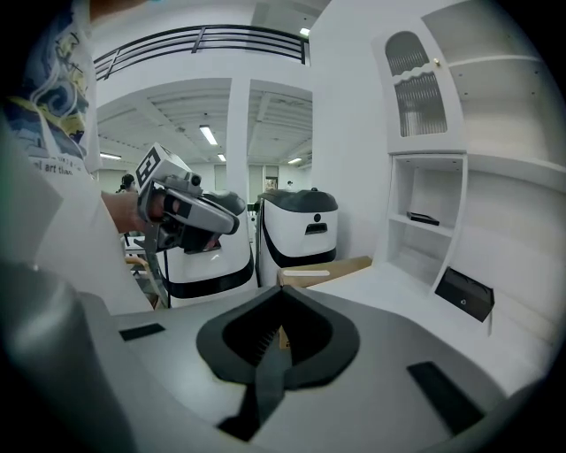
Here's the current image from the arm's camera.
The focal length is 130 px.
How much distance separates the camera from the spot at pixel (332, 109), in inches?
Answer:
39.0 in from the camera.
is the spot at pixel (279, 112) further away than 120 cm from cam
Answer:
Yes.
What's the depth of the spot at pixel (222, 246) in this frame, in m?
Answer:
0.600 m.
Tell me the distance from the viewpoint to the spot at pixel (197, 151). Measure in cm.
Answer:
Roughly 371.2 cm from the viewpoint.
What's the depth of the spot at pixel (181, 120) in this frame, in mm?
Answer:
That's 1931 mm.
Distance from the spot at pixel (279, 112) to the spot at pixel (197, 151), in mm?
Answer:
Looks like 3273 mm.
